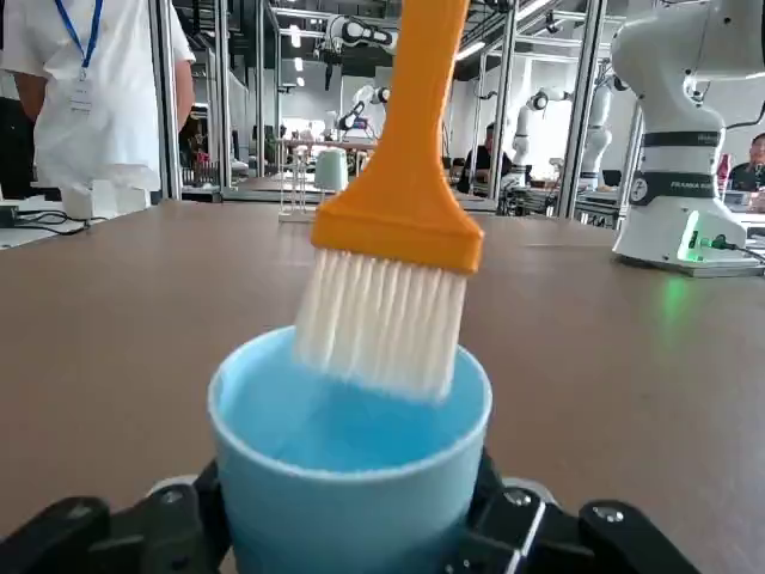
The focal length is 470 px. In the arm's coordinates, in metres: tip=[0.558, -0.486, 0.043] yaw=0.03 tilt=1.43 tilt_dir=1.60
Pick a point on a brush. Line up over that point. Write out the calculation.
Brush: pixel (401, 203)
Going straight down, the gripper lands at: (360, 444)
Error right in the image ≈ 0.009 m
Error up in the image ≈ -0.029 m (measured in the arm's xy plane; from this camera angle, the point appears above the landing spot)
Image right, in the arm's axes = (cos(yaw), sin(yaw)) = (cos(0.03), sin(0.03)) = (1.000, 0.030)
Image up, in the arm's axes = (-sin(yaw), cos(yaw)) = (-0.030, 1.000)
Move = error right * image right + error up * image up = 0.009 * (1.000, 0.030) + (-0.029) * (-0.030, 1.000) = (0.010, -0.029) m
New position = tip + move = (0.558, -0.486) + (0.010, -0.029) = (0.568, -0.515) m
Distance to move = sqrt(0.010^2 + (-0.029)^2) = 0.031 m
Lined up already (within 0.02 m)? 0.031 >= 0.02, so no
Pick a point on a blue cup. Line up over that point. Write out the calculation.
Blue cup: pixel (347, 502)
Going straight down, the gripper lands at: (360, 444)
Error right in the image ≈ 0.001 m
Error up in the image ≈ -0.063 m
Image right, in the arm's axes = (cos(yaw), sin(yaw)) = (cos(0.03), sin(0.03)) = (1.000, 0.030)
Image up, in the arm's axes = (-sin(yaw), cos(yaw)) = (-0.030, 1.000)
Move = error right * image right + error up * image up = 0.001 * (1.000, 0.030) + (-0.063) * (-0.030, 1.000) = (0.003, -0.063) m
New position = tip + move = (0.558, -0.486) + (0.003, -0.063) = (0.561, -0.549) m
Distance to move = sqrt(0.003^2 + (-0.063)^2) = 0.063 m
Lined up already (within 0.02 m)? 0.063 >= 0.02, so no
